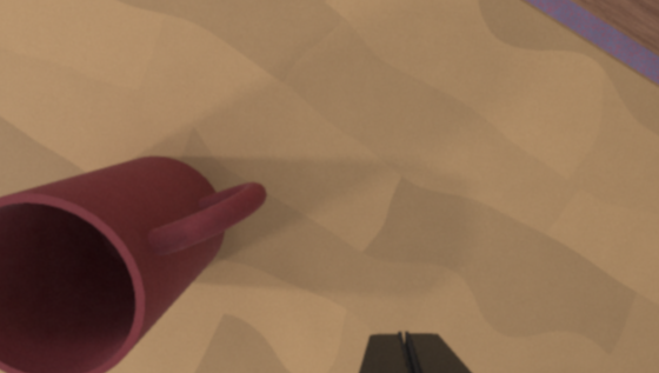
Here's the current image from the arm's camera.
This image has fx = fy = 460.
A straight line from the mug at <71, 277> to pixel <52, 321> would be 3 cm long.
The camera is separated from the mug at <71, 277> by 22 cm.
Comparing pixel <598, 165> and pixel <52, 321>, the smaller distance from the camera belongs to pixel <52, 321>.
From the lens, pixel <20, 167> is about 25 cm away.
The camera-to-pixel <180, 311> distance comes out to 26 cm.
